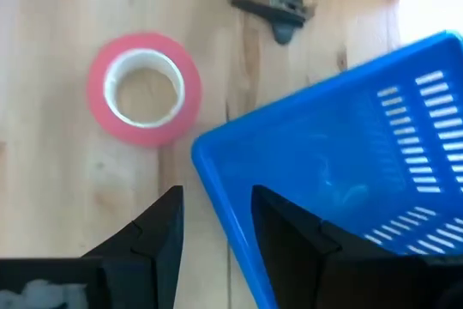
Q1. Is the blue basket located at [356, 147] at a distance of more than 67 millimetres from the gripper's fingertips, in a straight line?
Options: Yes | No
A1. Yes

Q2. To bring the pink tape roll to the blue basket located at [356, 147], should the robot move it toward the left or the right side of the image?
Options: left | right
A2. right

Q3. What vertical direction in the picture is the pink tape roll from the blue basket located at [356, 147], up or down?
Options: down | up
A3. up

